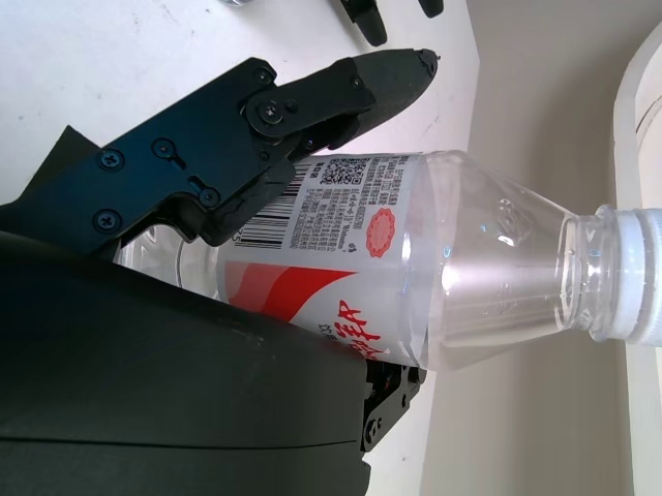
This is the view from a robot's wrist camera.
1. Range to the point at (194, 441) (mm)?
60 mm
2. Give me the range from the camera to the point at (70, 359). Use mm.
49 mm
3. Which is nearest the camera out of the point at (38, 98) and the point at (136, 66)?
the point at (38, 98)
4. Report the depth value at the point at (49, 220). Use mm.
64 mm
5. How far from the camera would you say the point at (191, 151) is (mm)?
75 mm
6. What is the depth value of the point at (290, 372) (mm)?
74 mm
